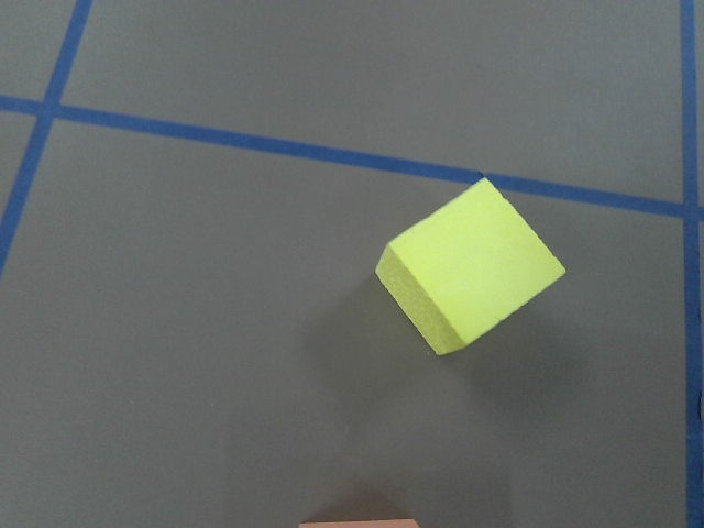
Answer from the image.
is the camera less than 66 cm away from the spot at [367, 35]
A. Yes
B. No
A.
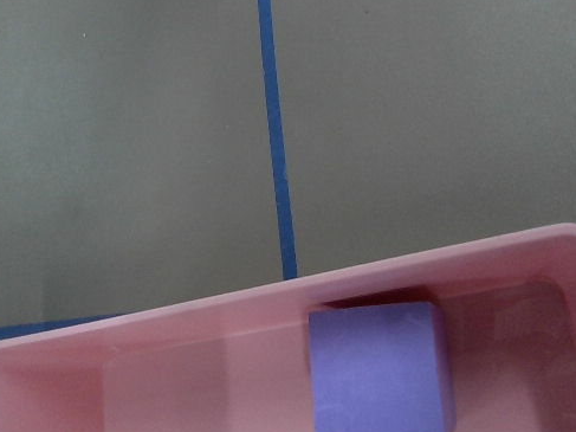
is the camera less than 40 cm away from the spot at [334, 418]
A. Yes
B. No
A.
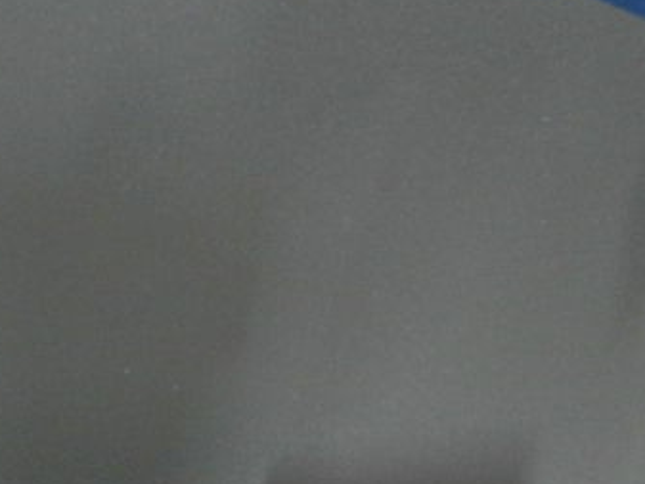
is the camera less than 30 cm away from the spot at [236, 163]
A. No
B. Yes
B.
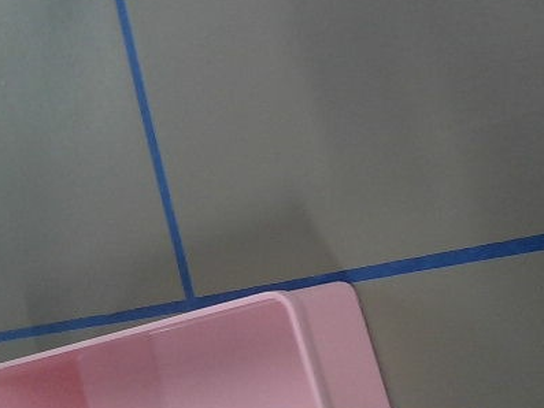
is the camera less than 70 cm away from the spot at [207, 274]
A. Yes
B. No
A.
